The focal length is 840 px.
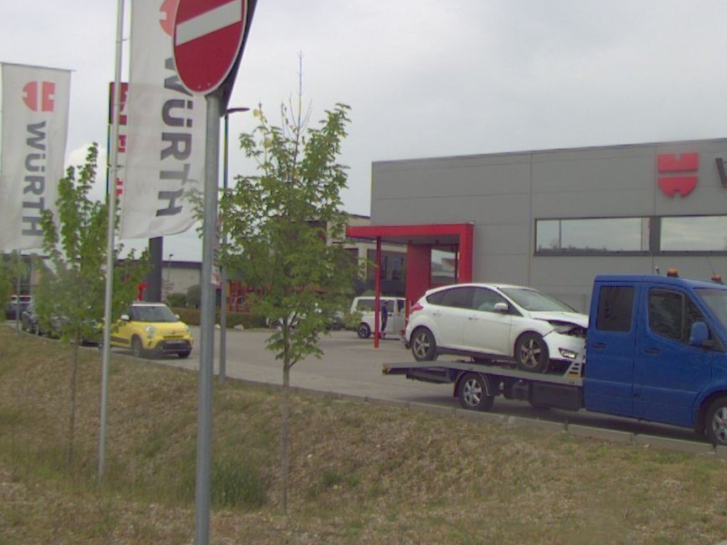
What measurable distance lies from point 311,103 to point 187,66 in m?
6.46

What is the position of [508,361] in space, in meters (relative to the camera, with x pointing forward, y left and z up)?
(15.08, -2.61, -1.54)

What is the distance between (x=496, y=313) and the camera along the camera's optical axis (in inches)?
557

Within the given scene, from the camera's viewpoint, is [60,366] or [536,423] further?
[60,366]

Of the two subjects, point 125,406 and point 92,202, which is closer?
point 92,202

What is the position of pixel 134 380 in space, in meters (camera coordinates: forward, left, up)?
(20.33, 5.62, -2.55)

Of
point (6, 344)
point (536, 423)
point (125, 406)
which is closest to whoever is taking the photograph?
point (536, 423)

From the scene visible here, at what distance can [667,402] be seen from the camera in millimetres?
11399

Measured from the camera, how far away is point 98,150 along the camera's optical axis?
51.5 feet

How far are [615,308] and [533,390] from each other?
1800 mm

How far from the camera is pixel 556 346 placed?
1301 cm

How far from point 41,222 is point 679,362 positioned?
1088 cm

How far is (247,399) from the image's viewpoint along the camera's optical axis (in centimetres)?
1649

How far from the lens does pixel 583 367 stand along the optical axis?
12478mm

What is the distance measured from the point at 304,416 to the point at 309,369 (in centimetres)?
725

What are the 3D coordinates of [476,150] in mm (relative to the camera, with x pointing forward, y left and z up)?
(29198, -3934, 4065)

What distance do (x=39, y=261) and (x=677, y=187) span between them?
62.2 ft

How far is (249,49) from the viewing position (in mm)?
3285

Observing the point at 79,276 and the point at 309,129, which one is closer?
the point at 309,129

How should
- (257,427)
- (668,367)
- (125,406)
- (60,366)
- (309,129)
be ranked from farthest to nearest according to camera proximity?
(60,366)
(125,406)
(257,427)
(668,367)
(309,129)

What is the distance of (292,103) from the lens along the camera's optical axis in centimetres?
1000

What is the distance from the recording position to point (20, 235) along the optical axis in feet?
59.0

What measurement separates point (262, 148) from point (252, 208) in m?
0.86
